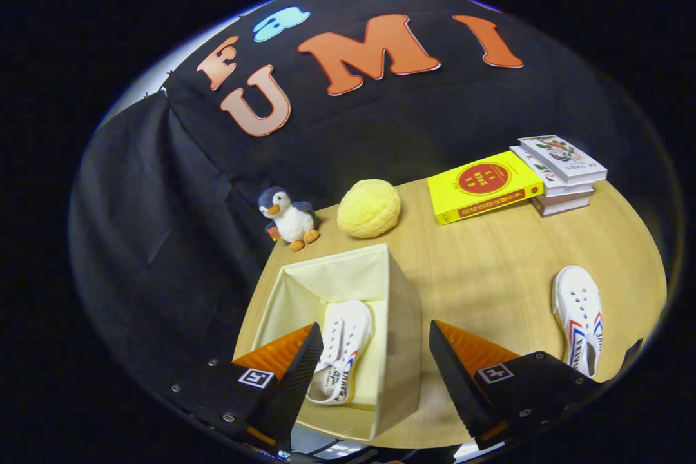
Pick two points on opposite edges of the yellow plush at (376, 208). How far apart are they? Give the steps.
Real size ≈ 14.4 cm
Opposite edges: (338, 208), (400, 208)
Size in the image = 400 − 338 = 62 px
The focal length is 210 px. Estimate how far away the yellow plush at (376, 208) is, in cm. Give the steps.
Distance = focal length × real size / size in the image = 210 × 14.4 / 62 = 48.8 cm
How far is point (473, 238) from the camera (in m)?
0.40
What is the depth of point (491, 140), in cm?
54.7
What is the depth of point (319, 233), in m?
0.65
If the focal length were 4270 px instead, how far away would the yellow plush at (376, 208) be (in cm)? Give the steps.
Distance = focal length × real size / size in the image = 4270 × 14.4 / 62 = 991.7 cm
